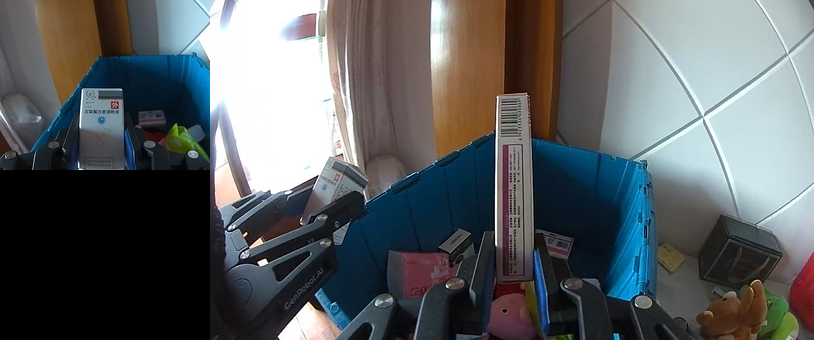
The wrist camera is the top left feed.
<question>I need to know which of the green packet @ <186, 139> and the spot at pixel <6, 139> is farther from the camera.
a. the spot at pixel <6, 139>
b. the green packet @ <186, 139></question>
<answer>a</answer>
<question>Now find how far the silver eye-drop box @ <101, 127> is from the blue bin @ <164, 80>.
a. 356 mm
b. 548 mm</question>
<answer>b</answer>
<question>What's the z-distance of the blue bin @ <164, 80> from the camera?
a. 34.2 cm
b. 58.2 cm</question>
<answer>b</answer>
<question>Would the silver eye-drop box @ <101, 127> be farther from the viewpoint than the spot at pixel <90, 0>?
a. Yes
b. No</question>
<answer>b</answer>
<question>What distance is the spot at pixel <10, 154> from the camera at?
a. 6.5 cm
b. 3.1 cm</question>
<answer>a</answer>
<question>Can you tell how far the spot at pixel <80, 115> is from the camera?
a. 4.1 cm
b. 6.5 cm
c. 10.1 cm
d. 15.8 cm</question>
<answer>c</answer>
